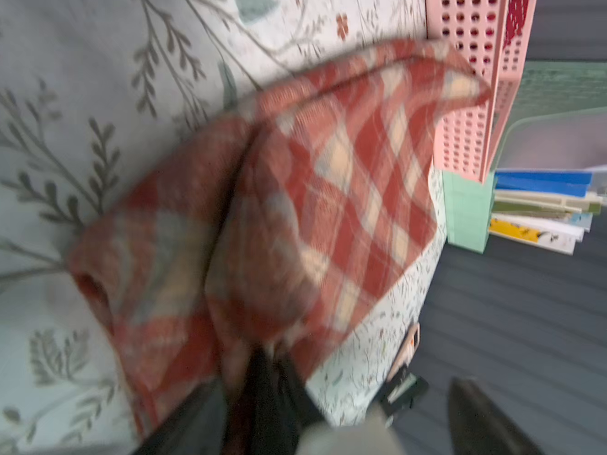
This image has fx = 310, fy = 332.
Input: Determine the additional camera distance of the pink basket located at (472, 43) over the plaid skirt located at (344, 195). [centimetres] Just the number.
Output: 6.0
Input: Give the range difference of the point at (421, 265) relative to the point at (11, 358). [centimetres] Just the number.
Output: 50.5
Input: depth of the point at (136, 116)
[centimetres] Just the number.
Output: 12.9
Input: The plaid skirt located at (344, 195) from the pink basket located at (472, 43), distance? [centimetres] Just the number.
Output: 23.2
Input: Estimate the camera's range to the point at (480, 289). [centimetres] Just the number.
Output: 72.4
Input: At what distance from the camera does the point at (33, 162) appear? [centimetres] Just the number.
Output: 10.9
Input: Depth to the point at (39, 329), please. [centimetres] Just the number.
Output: 12.3
